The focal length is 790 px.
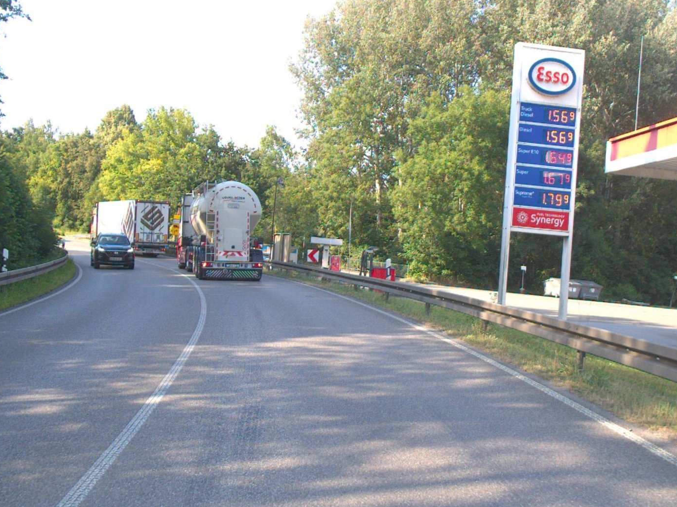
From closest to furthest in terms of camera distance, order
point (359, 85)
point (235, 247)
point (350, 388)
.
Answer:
point (350, 388)
point (235, 247)
point (359, 85)

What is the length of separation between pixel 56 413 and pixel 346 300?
15060 millimetres

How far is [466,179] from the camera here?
58.8m

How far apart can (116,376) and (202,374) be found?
3.25ft

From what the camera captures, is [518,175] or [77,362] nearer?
[77,362]

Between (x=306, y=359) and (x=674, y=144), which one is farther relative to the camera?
(x=674, y=144)

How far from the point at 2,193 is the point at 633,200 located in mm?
61084

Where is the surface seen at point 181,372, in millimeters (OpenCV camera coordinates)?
(-1891, 1363, 9506)

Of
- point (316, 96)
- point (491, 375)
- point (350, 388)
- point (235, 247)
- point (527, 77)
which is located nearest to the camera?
point (350, 388)

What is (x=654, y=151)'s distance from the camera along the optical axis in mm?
20938

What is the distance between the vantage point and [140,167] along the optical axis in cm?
7843

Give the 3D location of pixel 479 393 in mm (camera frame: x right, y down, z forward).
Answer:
(1499, 1423, 8424)

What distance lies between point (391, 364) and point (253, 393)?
9.01 ft

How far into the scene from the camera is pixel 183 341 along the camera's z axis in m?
12.4

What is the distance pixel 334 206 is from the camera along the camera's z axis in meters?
68.6

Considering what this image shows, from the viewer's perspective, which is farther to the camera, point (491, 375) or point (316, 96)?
point (316, 96)

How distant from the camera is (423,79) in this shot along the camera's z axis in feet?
234

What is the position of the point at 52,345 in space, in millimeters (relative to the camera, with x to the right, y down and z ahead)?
(-4250, 1301, 11715)

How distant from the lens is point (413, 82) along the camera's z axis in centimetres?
7150

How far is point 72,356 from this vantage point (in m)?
10.7

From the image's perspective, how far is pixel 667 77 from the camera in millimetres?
72393

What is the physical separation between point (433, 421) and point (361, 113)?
6524 centimetres

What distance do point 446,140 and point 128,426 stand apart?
182 feet
